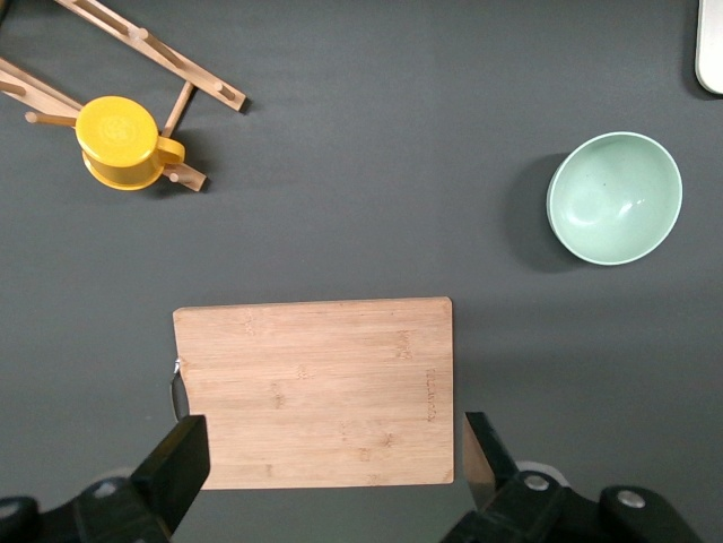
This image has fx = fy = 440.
**Question:** What's the depth of pixel (411, 240) in this frame?
**Answer:** The distance between the lens and pixel (411, 240) is 513mm.

**Question:** Find the distance between the board @ (315, 391) and pixel (63, 181).
**Answer:** The vector from the board @ (315, 391) to pixel (63, 181) has a length of 388mm.

**Question:** how far away is the board @ (315, 391) from the camera in this shot
**Answer:** From the viewpoint of this photo, the board @ (315, 391) is 534mm away.

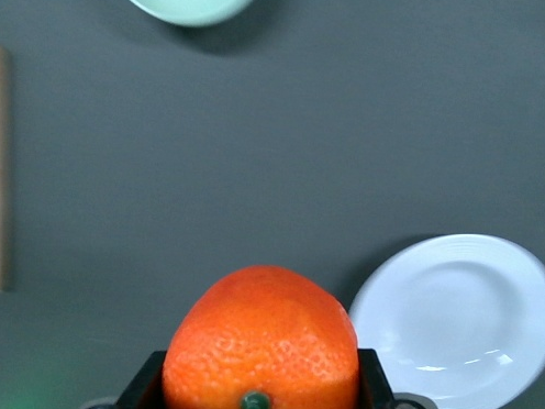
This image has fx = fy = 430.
**Question:** What's the depth of the orange @ (262, 371) in this frame?
**Answer:** The distance between the lens and the orange @ (262, 371) is 124mm.

**Question:** Find the distance between pixel (532, 367) and the orange @ (262, 371).
**Answer:** The vector from pixel (532, 367) to the orange @ (262, 371) has a length of 452mm.

**Question:** how far away is pixel (169, 352) from the camera in this shot
**Answer:** From the viewpoint of this photo, pixel (169, 352) is 140mm away.

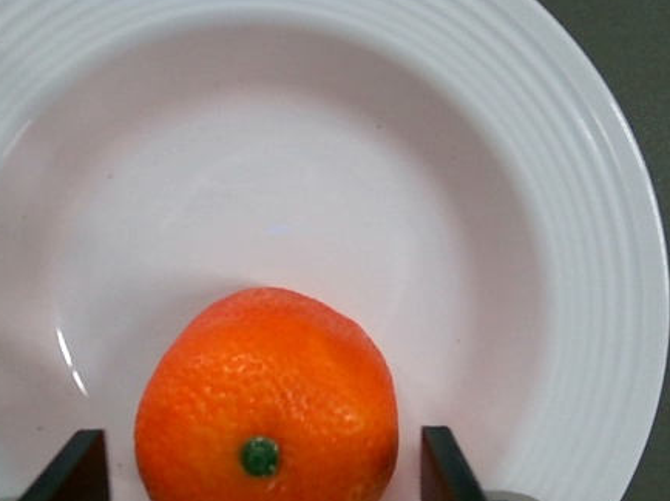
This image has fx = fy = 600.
**Question:** What's the depth of the orange @ (266, 423) in this frame?
**Answer:** The distance between the lens and the orange @ (266, 423) is 132mm.

**Question:** Find the distance between the orange @ (266, 423) and pixel (145, 144).
**Answer:** The vector from the orange @ (266, 423) to pixel (145, 144) has a length of 86mm.

**Question:** how far away is pixel (374, 127) from the camera in this shot
**Answer:** From the viewpoint of this photo, pixel (374, 127) is 174mm away.

